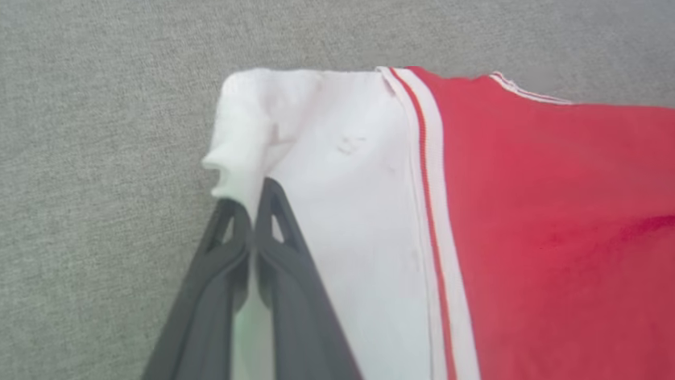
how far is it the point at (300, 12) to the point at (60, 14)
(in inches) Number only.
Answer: 5.4
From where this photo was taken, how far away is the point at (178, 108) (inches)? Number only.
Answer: 7.3
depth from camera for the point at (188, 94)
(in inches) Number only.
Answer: 7.4
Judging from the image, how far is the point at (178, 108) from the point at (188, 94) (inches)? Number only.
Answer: 0.4
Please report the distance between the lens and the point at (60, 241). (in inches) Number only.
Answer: 5.8
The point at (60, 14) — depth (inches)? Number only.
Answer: 7.3
